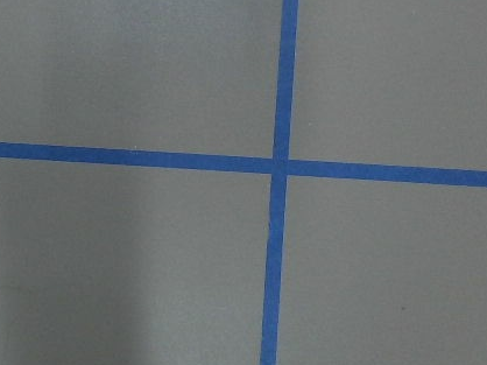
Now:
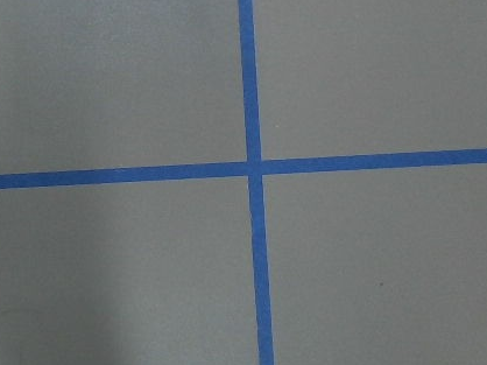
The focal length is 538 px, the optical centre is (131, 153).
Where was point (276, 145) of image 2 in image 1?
[305, 144]
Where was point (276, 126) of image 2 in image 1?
[309, 124]
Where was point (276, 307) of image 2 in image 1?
[285, 318]
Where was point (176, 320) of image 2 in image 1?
[175, 318]
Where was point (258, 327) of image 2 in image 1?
[262, 337]
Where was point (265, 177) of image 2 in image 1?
[289, 178]
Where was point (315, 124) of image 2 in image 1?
[351, 126]
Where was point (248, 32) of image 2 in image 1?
[291, 18]
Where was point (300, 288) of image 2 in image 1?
[312, 301]
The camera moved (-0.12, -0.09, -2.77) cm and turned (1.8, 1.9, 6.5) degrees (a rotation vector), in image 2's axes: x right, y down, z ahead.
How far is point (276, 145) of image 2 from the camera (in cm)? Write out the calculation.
Match in image 1: (305, 144)
Lens distortion: small
Corrected for the turn = (305, 144) rotated by (-1.8, -1.9, -6.5) degrees = (284, 142)
Parallax in x = 284 − 276 = 8 px, too small to triangulate
Estimated depth ≈ 37.7 cm
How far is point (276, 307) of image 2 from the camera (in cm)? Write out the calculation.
Match in image 1: (285, 318)
Lens distortion: small
Corrected for the turn = (285, 318) rotated by (-1.8, -1.9, -6.5) degrees = (286, 317)
Parallax in x = 286 − 276 = 10 px
Pixels from centre = 286 − 131 = 155 px
Depth = (focal length × move right − pixels from centre × move ahead) / parallax = (538 × (-0.12) − 155 × (-2.77)) / 10 = (-64.56 − (-429.35)) / 10 = 364.79 / 10 = 36.5 cm
